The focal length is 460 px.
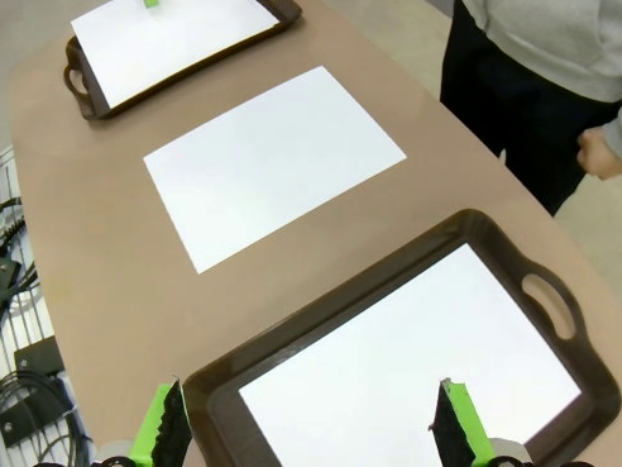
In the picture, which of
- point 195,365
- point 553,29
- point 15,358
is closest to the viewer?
point 195,365

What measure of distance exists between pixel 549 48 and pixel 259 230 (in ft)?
1.589

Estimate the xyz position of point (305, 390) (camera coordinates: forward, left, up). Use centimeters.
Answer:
(44.3, 0.6, -15.9)

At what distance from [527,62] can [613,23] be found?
0.566 ft

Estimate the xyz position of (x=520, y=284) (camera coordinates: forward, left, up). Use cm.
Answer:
(46.5, -23.1, -5.4)

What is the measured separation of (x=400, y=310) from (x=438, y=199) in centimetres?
15.0

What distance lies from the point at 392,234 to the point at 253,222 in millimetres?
166

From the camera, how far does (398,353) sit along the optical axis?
0.451m

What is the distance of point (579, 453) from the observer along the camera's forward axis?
0.364 m

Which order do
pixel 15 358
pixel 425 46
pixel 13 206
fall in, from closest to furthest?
pixel 15 358 < pixel 13 206 < pixel 425 46

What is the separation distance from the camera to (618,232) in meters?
1.448

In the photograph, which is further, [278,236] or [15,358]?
[15,358]

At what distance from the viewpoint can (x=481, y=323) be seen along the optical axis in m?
0.455

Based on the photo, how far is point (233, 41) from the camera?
2.314ft

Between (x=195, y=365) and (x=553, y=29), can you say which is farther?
(x=553, y=29)

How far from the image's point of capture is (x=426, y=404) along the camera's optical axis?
1.390 feet

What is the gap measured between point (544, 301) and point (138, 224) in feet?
1.647

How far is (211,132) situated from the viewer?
2.035 feet

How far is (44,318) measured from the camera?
67.9cm

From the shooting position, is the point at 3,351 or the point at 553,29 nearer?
the point at 553,29

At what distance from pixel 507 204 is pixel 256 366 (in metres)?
0.352

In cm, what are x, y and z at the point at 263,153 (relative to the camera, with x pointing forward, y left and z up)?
(59.3, 6.2, 10.5)

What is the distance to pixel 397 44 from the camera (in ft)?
6.460
